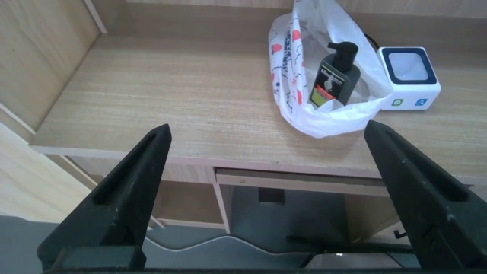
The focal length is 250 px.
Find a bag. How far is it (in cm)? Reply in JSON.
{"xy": [318, 23], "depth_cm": 52.7}
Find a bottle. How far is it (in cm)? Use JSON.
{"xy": [338, 73], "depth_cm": 38.5}
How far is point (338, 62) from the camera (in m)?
0.378
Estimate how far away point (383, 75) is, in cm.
40.6
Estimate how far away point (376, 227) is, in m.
0.786
